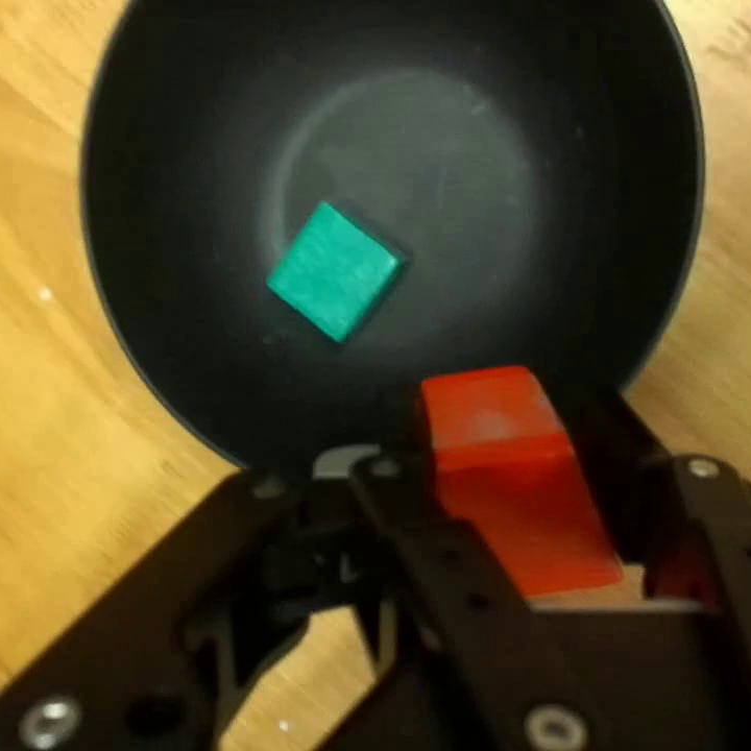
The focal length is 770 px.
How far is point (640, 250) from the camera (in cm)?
21.5
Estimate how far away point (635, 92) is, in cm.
20.7
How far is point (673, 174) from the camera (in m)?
0.20
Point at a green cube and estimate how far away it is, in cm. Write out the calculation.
Location: (337, 269)
Opposite edges: (293, 243), (374, 305)
Size in pixels = √((374 − 293)² + (305 − 243)²) = 102 px
Real size ≈ 3.6 cm
Depth = focal length × real size / size in pixels = 770 × 3.6 / 102 = 27.2 cm
